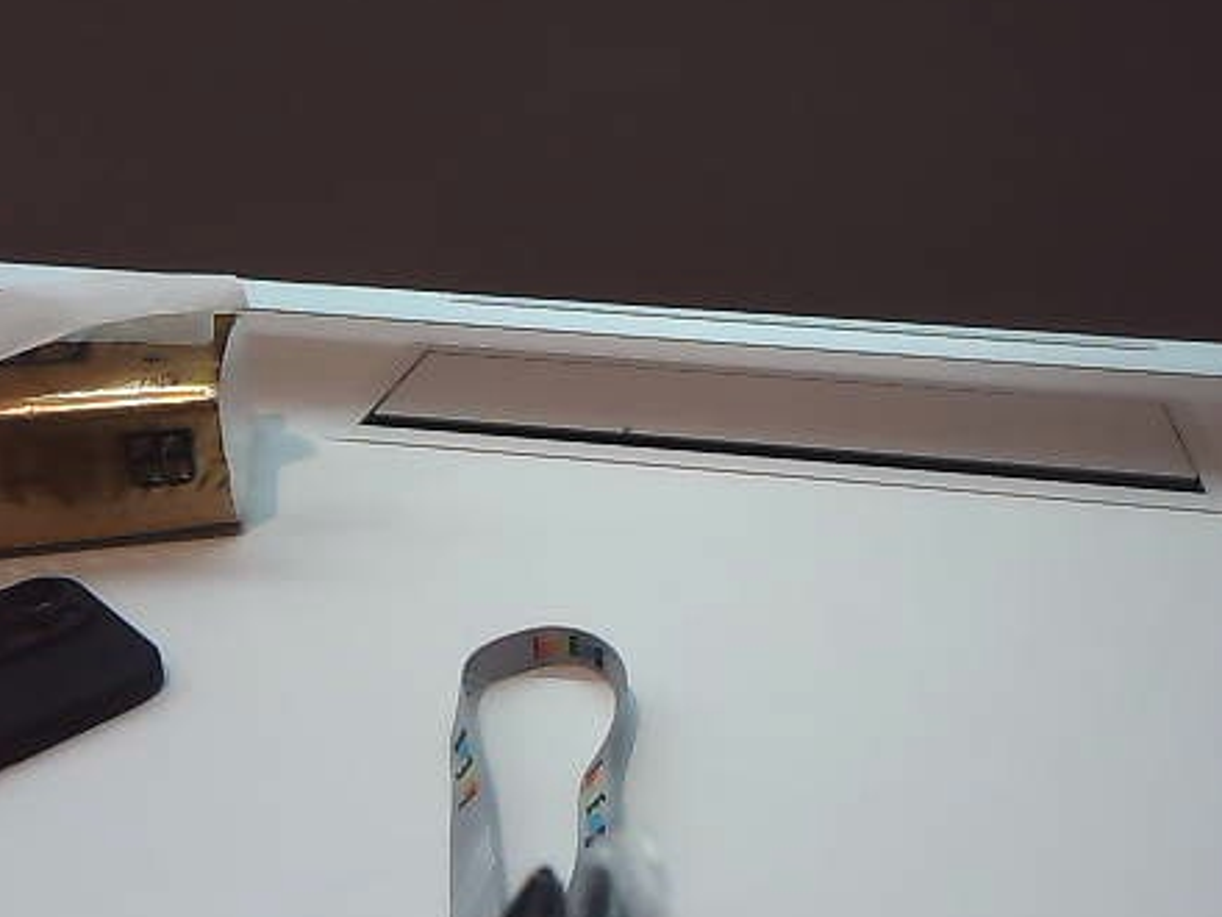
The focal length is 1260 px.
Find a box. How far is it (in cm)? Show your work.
Location: (65, 443)
Endpoints: (14, 361), (33, 549)
Apparent size = sqrt((33 - 14)^2 + (549 - 361)^2) = 189 px
Actual size: about 6.9 cm
Depth = focal length * actual size / apparent size = 1260 * 6.9 / 189 = 46.0 cm
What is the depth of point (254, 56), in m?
0.639
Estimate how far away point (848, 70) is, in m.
0.604
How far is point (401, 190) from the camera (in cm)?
66.0
